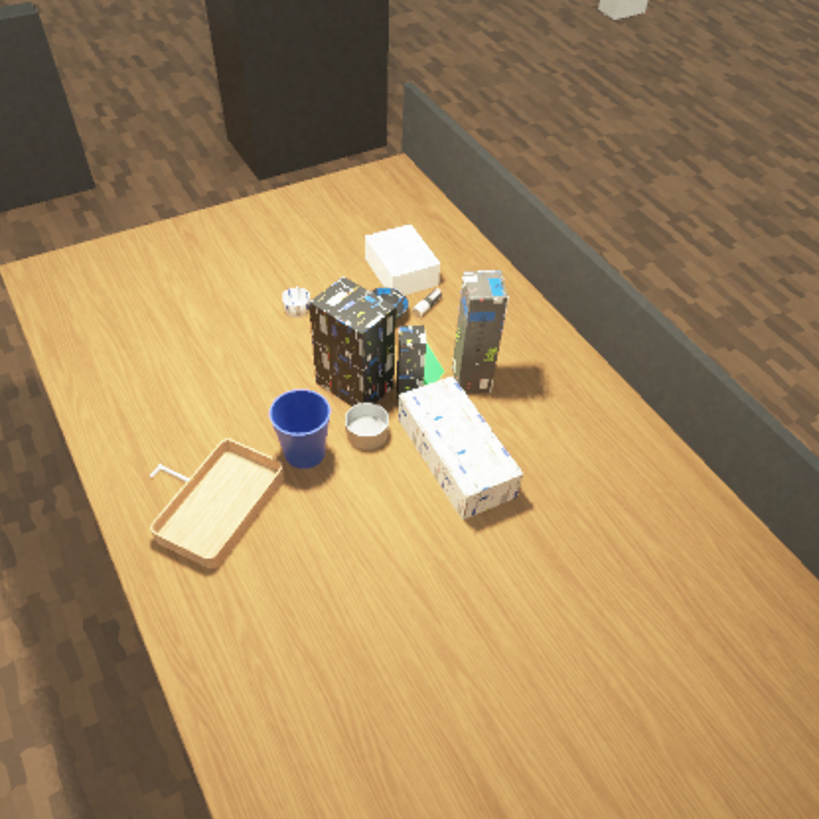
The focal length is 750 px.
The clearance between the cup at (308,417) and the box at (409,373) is 137 millimetres.
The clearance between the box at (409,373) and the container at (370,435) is 43 millimetres.
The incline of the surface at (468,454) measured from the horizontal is 0°.
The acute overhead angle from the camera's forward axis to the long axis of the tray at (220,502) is 24°.
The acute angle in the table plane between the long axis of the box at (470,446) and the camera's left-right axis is 63°.
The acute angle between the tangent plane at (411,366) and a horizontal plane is 90°.
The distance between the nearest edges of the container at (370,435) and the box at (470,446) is 24 millimetres.
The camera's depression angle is 49°.
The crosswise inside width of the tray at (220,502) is 108 millimetres.
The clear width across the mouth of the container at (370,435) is 68 millimetres.
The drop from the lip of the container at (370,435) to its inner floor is 30 millimetres.
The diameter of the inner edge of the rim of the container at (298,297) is 48 millimetres.
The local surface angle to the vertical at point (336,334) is 0°.
